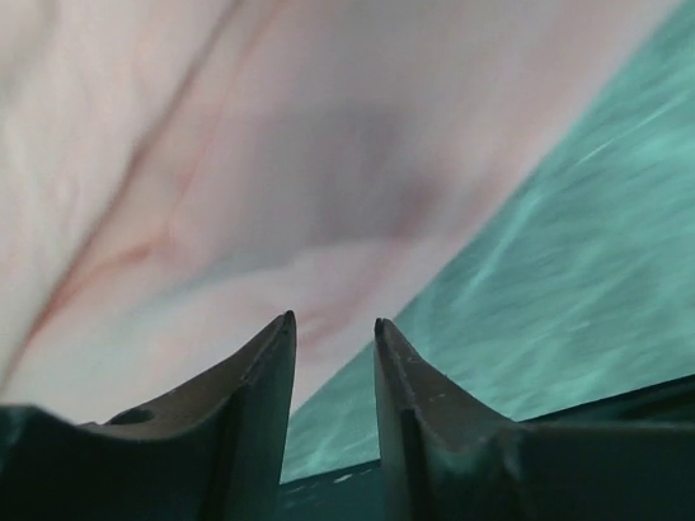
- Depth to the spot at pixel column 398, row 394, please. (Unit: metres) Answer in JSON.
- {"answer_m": 0.089}
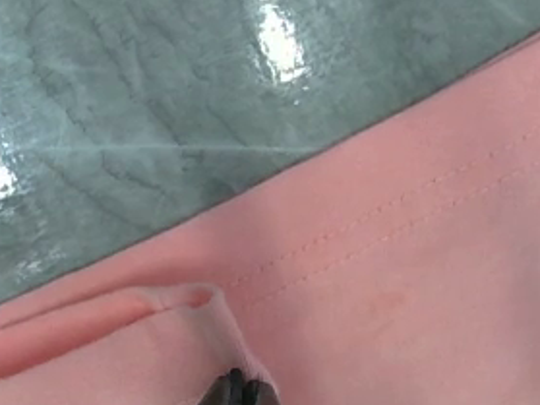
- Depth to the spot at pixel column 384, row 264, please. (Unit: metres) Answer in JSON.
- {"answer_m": 0.176}
